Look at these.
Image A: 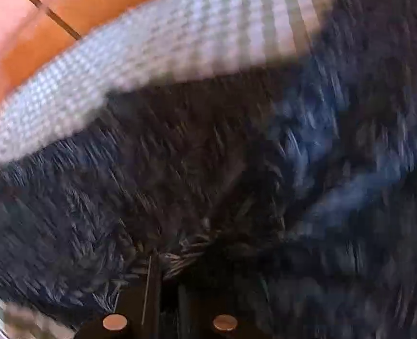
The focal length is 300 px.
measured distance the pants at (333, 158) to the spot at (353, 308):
2.9 in
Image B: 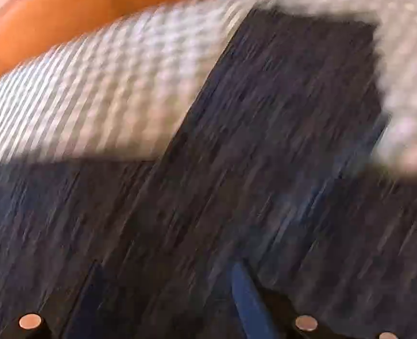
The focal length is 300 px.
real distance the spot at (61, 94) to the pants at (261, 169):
12.3 in
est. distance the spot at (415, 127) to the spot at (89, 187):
11.0 in
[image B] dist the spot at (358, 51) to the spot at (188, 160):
7.7 in
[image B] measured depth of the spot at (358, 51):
9.7 in
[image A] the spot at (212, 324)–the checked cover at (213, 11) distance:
14.2 in
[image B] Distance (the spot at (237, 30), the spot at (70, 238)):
10.9 in
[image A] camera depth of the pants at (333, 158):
5.7 in
